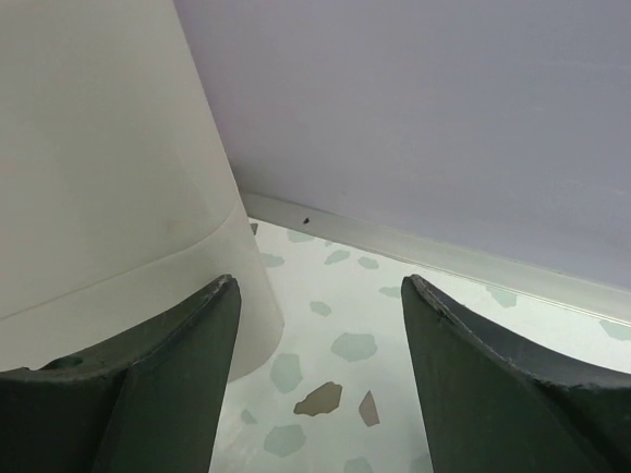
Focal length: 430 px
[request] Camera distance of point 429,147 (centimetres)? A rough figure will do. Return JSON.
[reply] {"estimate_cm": 22}
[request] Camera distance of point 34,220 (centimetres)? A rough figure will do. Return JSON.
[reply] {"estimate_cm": 12}
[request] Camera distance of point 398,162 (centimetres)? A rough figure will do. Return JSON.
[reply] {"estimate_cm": 23}
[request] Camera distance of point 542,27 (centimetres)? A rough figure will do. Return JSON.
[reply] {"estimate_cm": 16}
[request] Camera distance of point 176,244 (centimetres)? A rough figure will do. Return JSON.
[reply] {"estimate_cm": 14}
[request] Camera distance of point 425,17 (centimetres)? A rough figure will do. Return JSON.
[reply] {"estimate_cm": 18}
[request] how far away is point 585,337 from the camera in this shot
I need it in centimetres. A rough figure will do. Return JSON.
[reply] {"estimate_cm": 17}
